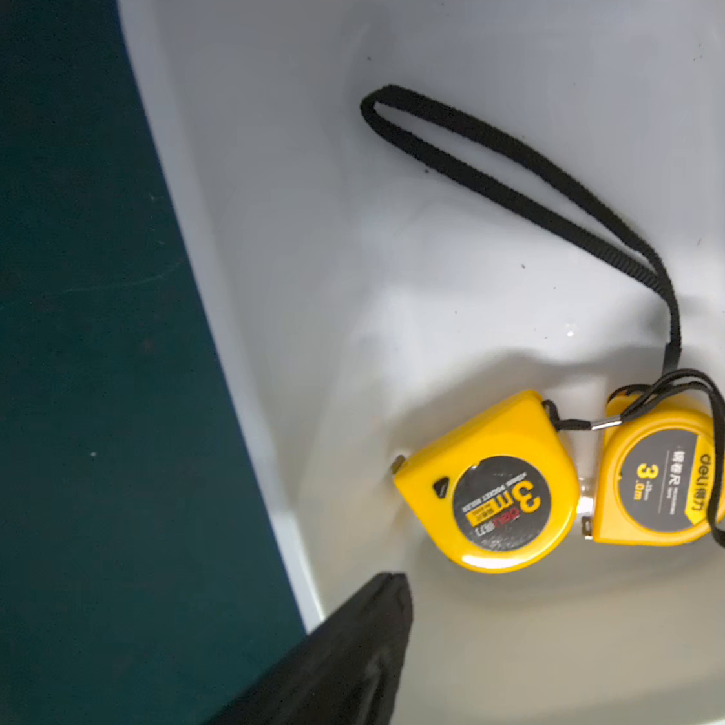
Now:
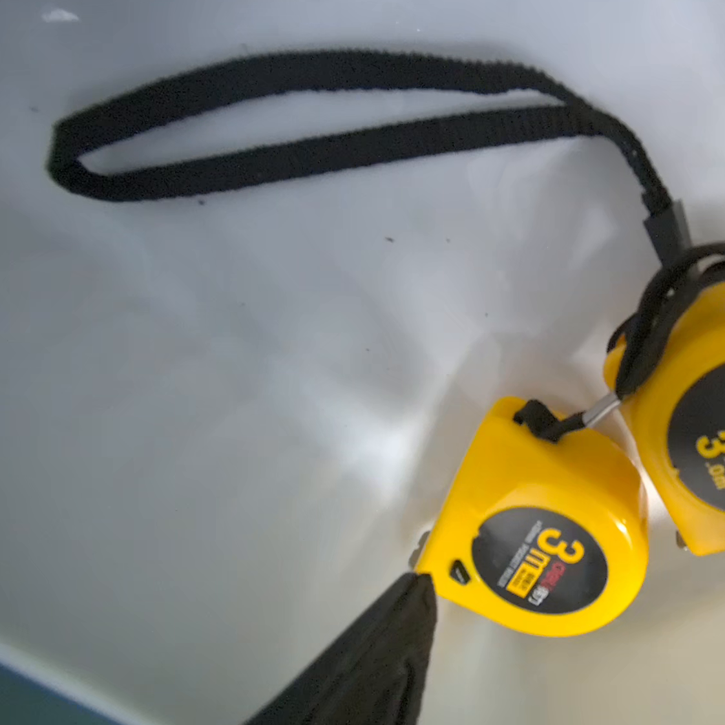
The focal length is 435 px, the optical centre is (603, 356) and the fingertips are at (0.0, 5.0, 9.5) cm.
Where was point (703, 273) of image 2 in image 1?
[689, 383]
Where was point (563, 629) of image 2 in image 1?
[479, 564]
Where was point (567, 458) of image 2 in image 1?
[560, 442]
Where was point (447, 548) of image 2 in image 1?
[445, 466]
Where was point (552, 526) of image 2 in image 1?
[531, 480]
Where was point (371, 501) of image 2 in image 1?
[381, 410]
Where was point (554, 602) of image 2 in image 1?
[491, 538]
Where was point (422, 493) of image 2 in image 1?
[412, 424]
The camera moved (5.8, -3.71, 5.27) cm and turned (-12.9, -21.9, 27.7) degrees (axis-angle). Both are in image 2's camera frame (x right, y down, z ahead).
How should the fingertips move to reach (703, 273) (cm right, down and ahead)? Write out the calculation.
Same point in image 1: (689, 383)
Lens distortion: small
With the camera's turn undone = (689, 383) rotated by (12.9, 21.9, -27.7) degrees = (862, 186)
Shift in x = 862 - 703 = 159 px
Pixels from centre = 862 - 603 = 259 px
Depth = (focal length * move right - pixels from centre * move ahead) / shift = (435 * 5.8 - 259 * 5.27) / 159 = (2523 - 1364.93) / 159 = 1158.07 / 159 = 7.3 cm
Right of the camera = (x - centre x) * depth / focal length = (703 - 603) * 7.3 / 435 = 1.7 cm
Down from the camera = (y - centre y) * depth / focal length = (273 - 356) * 7.3 / 435 = -1.4 cm
From the fingertips = (right, down, depth) - fingertips = (1.7, -1.4, 7.3) - (0.0, 5.0, 9.5) = (1.7, -6.4, -2.2) cm
Between the fingers? no
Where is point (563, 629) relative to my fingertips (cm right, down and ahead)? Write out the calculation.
Same point in image 1: (479, 564)
Lens distortion: small
With the camera's turn undone = (479, 564) rotated by (12.9, 21.9, -27.7) degrees = (726, 449)
Shift in y = 449 - 629 = -180 px
Pixels from centre = 449 - 356 = 93 px
Depth = (focal length * move down - pixels from centre * move ahead) / shift = (435 * (-3.71) - 93 * 5.27) / (-180) = (-1613.85 - 490.11) / (-180) = -2103.96 / (-180) = 11.7 cm
Right of the camera ~ -1.1 cm
Down from the camera ~ 6.9 cm
From the fingertips = (right, down, depth) - fingertips = (-1.1, 6.9, 11.7) - (0.0, 5.0, 9.5) = (-1.1, 1.9, 2.2) cm
Between the fingers? no
